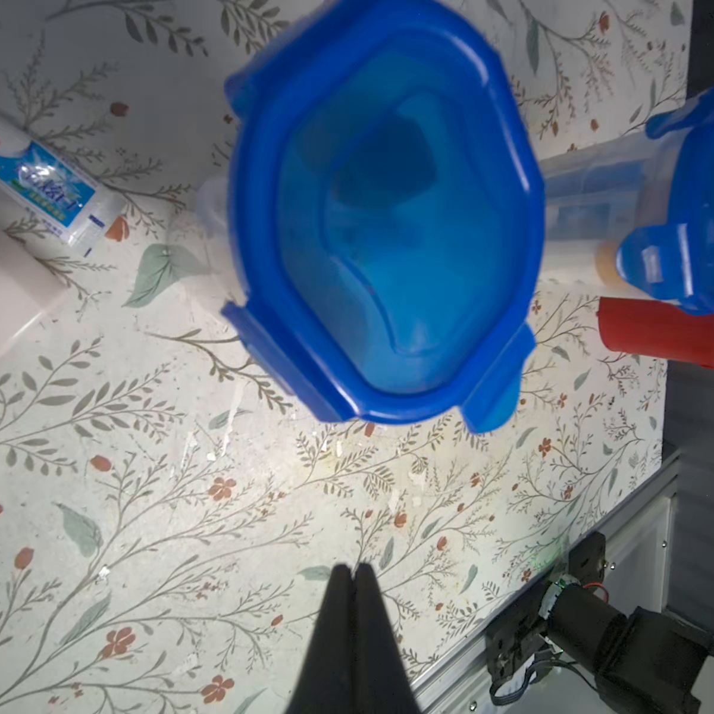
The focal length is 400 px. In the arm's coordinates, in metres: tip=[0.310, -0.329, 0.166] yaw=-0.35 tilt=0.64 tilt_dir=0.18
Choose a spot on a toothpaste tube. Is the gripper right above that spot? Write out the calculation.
Toothpaste tube: at (77, 206)
Going straight down, the gripper lands at: (201, 420)
Offset right in the image ≈ -0.046 m
Offset up in the image ≈ 0.098 m
Image right, in the arm's axes = (cos(yaw), sin(yaw)) = (cos(-0.35), sin(-0.35)) = (0.939, -0.343)
Image up, in the arm's axes = (-sin(yaw), cos(yaw)) = (0.343, 0.939)
Move = offset right × image right + offset up × image up = -0.046 × (0.939, -0.343) + 0.098 × (0.343, 0.939) = (-0.010, 0.108) m
Target = tip + move = (0.310, -0.329) + (-0.010, 0.108) = (0.300, -0.221) m
Length of the move = √((-0.010)² + 0.108²) = 0.108 m
Lined up (within 0.02 m)? 0.108 ≥ 0.02, so no
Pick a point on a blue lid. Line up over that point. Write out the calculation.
Blue lid: at (378, 350)
Going straight down, the gripper lands at: (201, 420)
Offset right in the image ≈ 0.010 m
Offset up in the image ≈ 0.052 m
Image right, in the arm's axes = (cos(yaw), sin(yaw)) = (cos(-0.35), sin(-0.35)) = (0.939, -0.343)
Image up, in the arm's axes = (-sin(yaw), cos(yaw)) = (0.343, 0.939)
Move = offset right × image right + offset up × image up = 0.010 × (0.939, -0.343) + 0.052 × (0.343, 0.939) = (0.027, 0.045) m
Target = tip + move = (0.310, -0.329) + (0.027, 0.045) = (0.337, -0.284) m
Length of the move = √(0.027² + 0.045²) = 0.052 m
Lined up already (within 0.02 m)? 0.052 ≥ 0.02, so no
